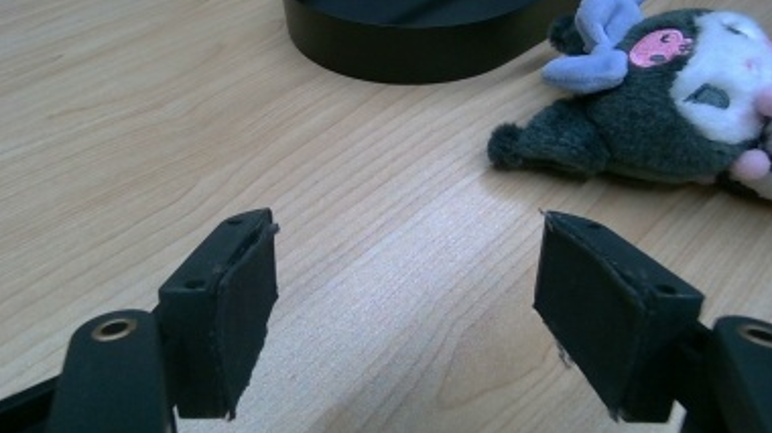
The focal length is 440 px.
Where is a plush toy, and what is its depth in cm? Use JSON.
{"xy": [665, 74], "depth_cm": 14.7}
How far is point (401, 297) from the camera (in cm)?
14.6
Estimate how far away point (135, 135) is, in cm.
20.6
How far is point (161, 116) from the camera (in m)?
0.214
